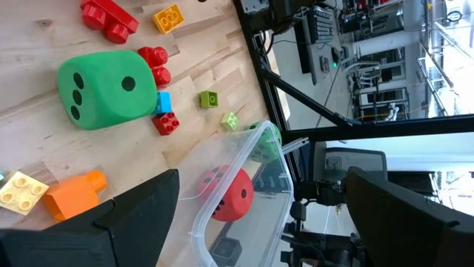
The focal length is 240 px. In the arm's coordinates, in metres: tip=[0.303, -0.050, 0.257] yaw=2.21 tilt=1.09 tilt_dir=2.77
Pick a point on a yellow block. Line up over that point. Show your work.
Yellow block: pixel (22, 191)
Where the gripper would land: (32, 173)
Gap right in the picture ≈ -0.013 m
Gap up in the picture ≈ -0.017 m
Picture right, in the arm's axes = (cos(yaw), sin(yaw)) = (cos(2.21), sin(2.21)) = (-0.597, 0.803)
Picture up, in the arm's axes = (-sin(yaw), cos(yaw)) = (-0.803, -0.597)
Move = gap right * picture right + gap up * picture up = -0.013 * (-0.597, 0.803) + (-0.017) * (-0.803, -0.597) = (0.021, 0.000) m
New position = tip + move = (0.303, -0.050) + (0.021, 0.000) = (0.324, -0.050) m
Length of the move = sqrt(0.021^2 + 0.000^2) = 0.021 m
Already lined up (within 0.02 m)? 0.021 >= 0.02, so no
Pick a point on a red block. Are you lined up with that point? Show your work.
Red block: pixel (165, 121)
Where the gripper would land: (32, 173)
Gap right in the picture ≈ 0.156 m
Gap up in the picture ≈ 0.081 m
Picture right, in the arm's axes = (cos(yaw), sin(yaw)) = (cos(2.21), sin(2.21)) = (-0.597, 0.803)
Picture up, in the arm's axes = (-sin(yaw), cos(yaw)) = (-0.803, -0.597)
Move = gap right * picture right + gap up * picture up = 0.156 * (-0.597, 0.803) + 0.081 * (-0.803, -0.597) = (-0.158, 0.077) m
New position = tip + move = (0.303, -0.050) + (-0.158, 0.077) = (0.145, 0.027) m
Length of the move = sqrt((-0.158)^2 + 0.077^2) = 0.176 m
Lined up (within 0.02 m)? 0.176 >= 0.02, so no
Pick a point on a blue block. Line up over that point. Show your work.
Blue block: pixel (164, 96)
Where the gripper would land: (32, 173)
Gap right in the picture ≈ 0.143 m
Gap up in the picture ≈ 0.115 m
Picture right, in the arm's axes = (cos(yaw), sin(yaw)) = (cos(2.21), sin(2.21)) = (-0.597, 0.803)
Picture up, in the arm's axes = (-sin(yaw), cos(yaw)) = (-0.803, -0.597)
Move = gap right * picture right + gap up * picture up = 0.143 * (-0.597, 0.803) + 0.115 * (-0.803, -0.597) = (-0.178, 0.046) m
New position = tip + move = (0.303, -0.050) + (-0.178, 0.046) = (0.125, -0.004) m
Length of the move = sqrt((-0.178)^2 + 0.046^2) = 0.184 m
Already lined up (within 0.02 m)? 0.184 >= 0.02, so no
